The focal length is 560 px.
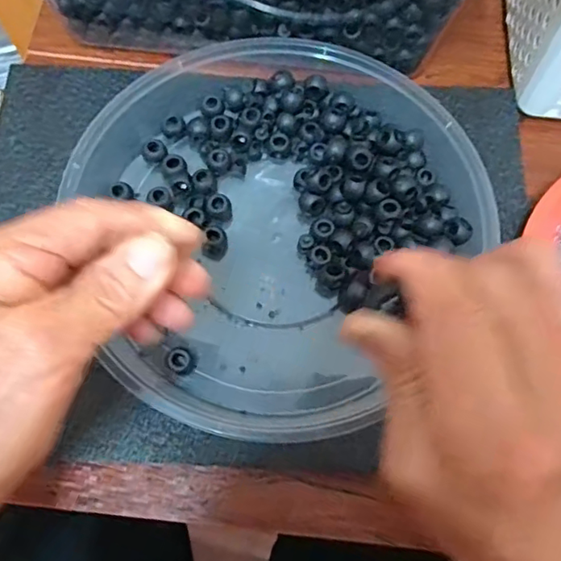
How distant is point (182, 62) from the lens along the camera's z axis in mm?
333

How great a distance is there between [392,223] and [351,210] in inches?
1.00

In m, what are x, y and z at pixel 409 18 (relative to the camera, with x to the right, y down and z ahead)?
(0.077, -0.156, 0.333)

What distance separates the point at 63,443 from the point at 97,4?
26.5 cm

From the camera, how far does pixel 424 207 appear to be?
1.076ft

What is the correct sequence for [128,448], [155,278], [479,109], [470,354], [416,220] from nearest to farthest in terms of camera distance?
1. [470,354]
2. [155,278]
3. [128,448]
4. [416,220]
5. [479,109]

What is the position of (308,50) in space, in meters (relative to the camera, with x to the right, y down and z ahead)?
(0.017, -0.143, 0.346)

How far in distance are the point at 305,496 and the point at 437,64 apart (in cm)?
30.5

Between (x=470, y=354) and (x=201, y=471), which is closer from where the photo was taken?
(x=470, y=354)

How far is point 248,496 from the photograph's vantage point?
29.7 cm

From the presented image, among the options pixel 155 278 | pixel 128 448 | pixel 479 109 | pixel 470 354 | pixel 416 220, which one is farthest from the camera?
pixel 479 109

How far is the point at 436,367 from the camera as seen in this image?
0.550 feet

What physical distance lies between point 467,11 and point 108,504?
41.1 cm

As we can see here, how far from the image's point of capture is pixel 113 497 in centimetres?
29.4

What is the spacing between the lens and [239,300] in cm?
32.0

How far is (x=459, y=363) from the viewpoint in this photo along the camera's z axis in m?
0.17

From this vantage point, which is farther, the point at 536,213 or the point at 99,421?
the point at 536,213

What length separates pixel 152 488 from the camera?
0.29 metres

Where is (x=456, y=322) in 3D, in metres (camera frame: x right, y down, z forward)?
(0.054, 0.013, 0.171)

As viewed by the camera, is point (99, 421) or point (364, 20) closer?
point (99, 421)

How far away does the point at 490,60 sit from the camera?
1.325ft

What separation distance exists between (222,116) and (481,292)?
23.0 cm

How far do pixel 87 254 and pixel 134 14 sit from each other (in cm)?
22.8
